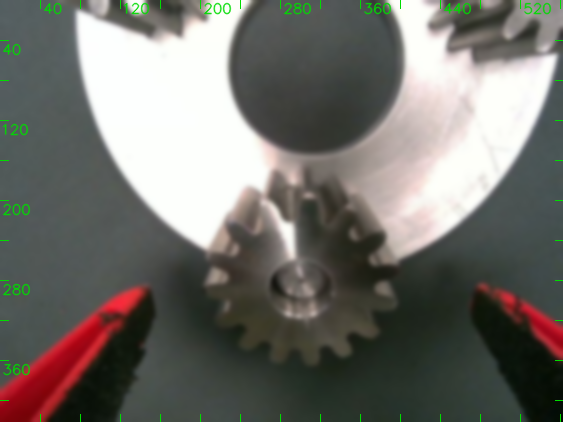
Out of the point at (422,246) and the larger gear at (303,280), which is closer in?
the larger gear at (303,280)

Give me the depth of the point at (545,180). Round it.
11 cm

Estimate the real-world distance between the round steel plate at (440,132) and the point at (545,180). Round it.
4 cm

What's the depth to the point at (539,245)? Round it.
12 cm

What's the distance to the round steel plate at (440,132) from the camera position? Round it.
10 cm

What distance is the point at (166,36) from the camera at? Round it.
9 cm

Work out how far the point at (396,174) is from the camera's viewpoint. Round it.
11 cm

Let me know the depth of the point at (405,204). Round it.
11 cm

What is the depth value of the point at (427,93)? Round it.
10 cm

